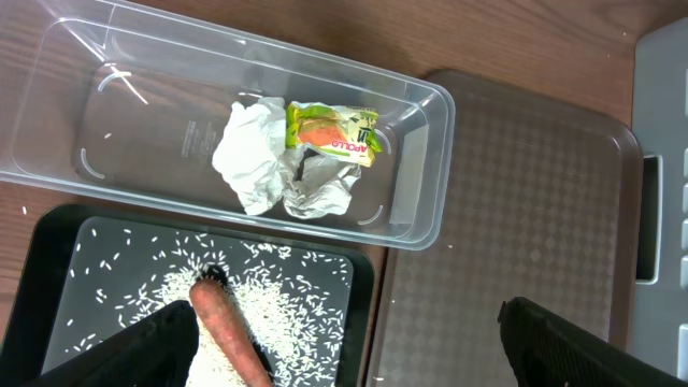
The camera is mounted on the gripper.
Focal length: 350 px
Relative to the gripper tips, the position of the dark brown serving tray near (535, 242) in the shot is higher.
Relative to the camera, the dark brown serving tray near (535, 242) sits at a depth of 39.3 cm.
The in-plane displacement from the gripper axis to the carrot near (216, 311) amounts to 10.9 cm to the left and 14.5 cm down.
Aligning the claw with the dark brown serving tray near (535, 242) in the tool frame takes 21.4 cm to the right and 15.0 cm down.
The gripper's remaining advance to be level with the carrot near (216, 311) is 14.8 cm.
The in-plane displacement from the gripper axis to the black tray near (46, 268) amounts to 24.6 cm to the left and 10.7 cm down.
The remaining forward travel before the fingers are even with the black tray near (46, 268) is 15.6 cm.
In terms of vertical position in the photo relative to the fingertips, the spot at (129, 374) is further down.
